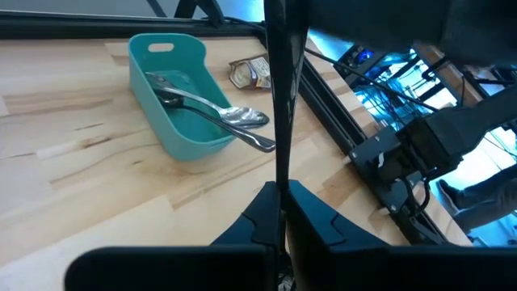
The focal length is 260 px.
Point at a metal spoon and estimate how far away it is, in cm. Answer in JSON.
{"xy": [245, 117], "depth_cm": 29.8}
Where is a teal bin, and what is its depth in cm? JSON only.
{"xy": [166, 53], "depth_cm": 33.9}
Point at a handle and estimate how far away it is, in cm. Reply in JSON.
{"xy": [259, 141], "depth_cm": 27.4}
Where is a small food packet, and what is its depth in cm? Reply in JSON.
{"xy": [250, 75], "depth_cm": 40.8}
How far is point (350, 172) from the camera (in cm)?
46.1
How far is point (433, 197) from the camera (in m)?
0.565
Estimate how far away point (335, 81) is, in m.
0.609
